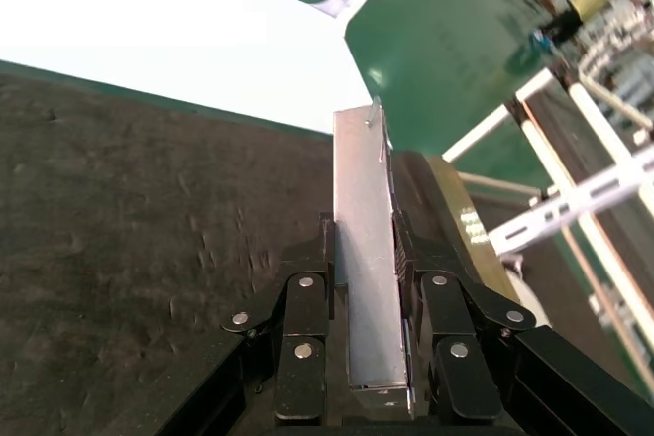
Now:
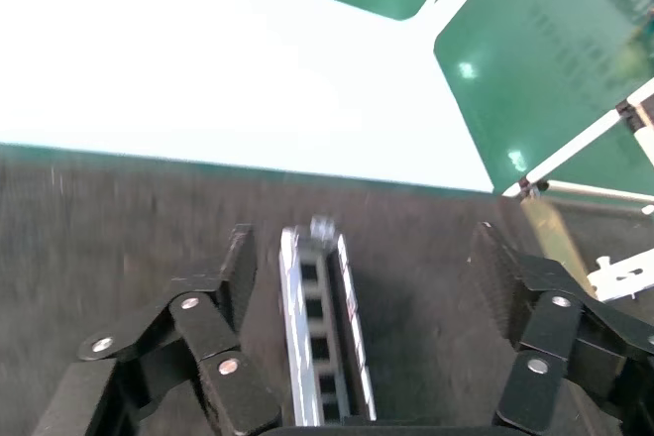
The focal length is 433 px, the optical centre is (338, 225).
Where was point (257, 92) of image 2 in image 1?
[165, 49]
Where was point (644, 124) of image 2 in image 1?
[528, 117]
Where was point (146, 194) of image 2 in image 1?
[44, 106]
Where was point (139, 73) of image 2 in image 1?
[30, 9]
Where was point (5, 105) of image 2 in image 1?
out of view
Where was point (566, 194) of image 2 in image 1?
[465, 185]
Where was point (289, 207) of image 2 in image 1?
[202, 137]
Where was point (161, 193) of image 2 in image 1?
[62, 107]
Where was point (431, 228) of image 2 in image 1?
hidden
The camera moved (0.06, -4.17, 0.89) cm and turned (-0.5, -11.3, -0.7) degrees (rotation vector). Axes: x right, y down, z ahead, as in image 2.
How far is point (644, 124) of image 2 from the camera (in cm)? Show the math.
Match in image 1: (528, 117)
Lens distortion: small
With the camera's turn undone = (528, 117) rotated by (0.5, 11.3, 0.7) degrees = (643, 103)
Disparity in y = 103 - 124 = -21 px
Pixels from centre = 103 - 225 = -122 px
Depth = (focal length · move down - pixels from centre · move ahead) / disparity = (433 · (-4.17) - (-122) · 0.89) / (-21) = (-1805.61 - (-108.58)) / (-21) = -1697.03 / (-21) = 80.8 cm
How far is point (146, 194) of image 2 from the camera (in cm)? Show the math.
Match in image 1: (44, 106)
Lens distortion: small
With the camera's turn undone = (44, 106) rotated by (0.5, 11.3, 0.7) degrees = (156, 112)
Disparity in y = 112 - 194 = -82 px
Pixels from centre = 112 - 225 = -113 px
Depth = (focal length · move down - pixels from centre · move ahead) / disparity = (433 · (-4.17) - (-113) · 0.89) / (-82) = (-1805.61 - (-100.57)) / (-82) = -1705.04 / (-82) = 20.8 cm
